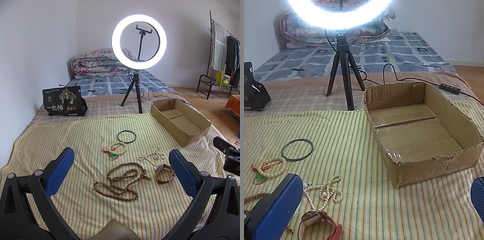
[request] Is the red-strapped watch at <319, 229> farther from the camera than the green pendant at <260, 178>, or is it the other way around?
[reply] green pendant
[request] If I drew a straight line from the red-strapped watch at <319, 229> to the spot at <365, 173>, how long would it be, in inches? Roughly is fine. Number only.
[reply] 5
[request] Distance between the open cardboard box at <423, 131> and the green pendant at <260, 178> please
(Unit: inches) Roughly is fine. Number only.
[reply] 14
[request] Could you check which is nearer to the camera, the tripod at <342, 45> or the open cardboard box at <423, 131>?
[reply] open cardboard box
